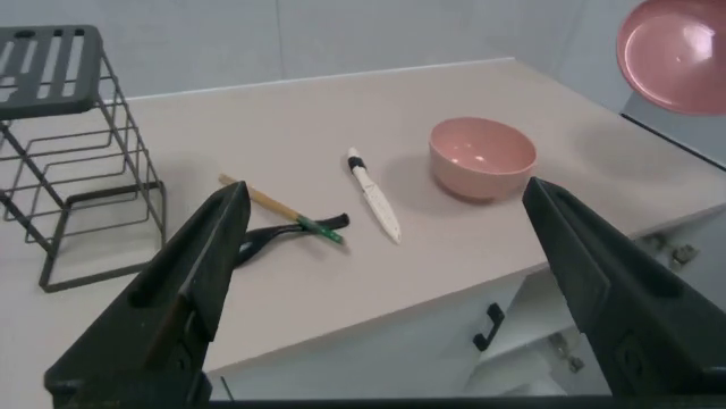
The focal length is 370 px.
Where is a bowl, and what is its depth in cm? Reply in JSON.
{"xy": [480, 156], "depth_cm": 58.1}
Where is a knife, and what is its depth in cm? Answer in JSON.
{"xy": [380, 214], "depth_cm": 49.4}
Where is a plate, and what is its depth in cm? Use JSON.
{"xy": [675, 51], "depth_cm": 48.3}
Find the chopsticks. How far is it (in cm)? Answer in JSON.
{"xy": [272, 205], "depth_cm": 48.3}
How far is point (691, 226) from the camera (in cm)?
64.5
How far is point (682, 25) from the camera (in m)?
0.482
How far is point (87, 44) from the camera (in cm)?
33.4
